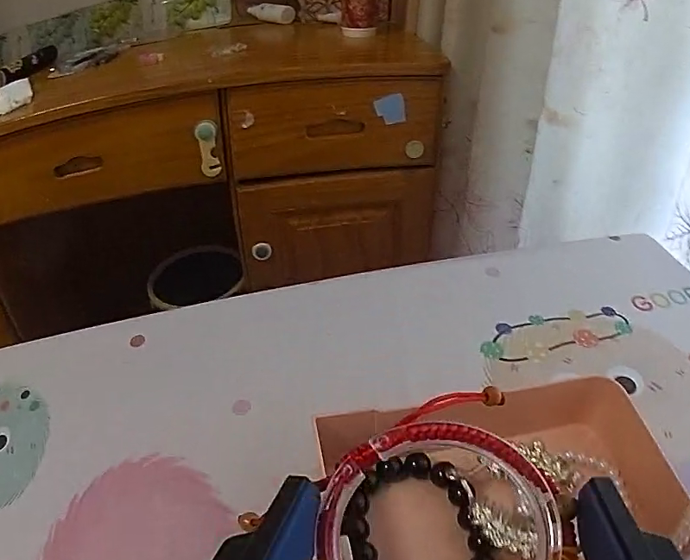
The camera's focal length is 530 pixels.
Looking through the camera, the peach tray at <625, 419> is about 26.8 centimetres away.
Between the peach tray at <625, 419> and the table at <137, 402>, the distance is 31.7 centimetres.
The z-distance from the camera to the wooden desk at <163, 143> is 78.4 centimetres.
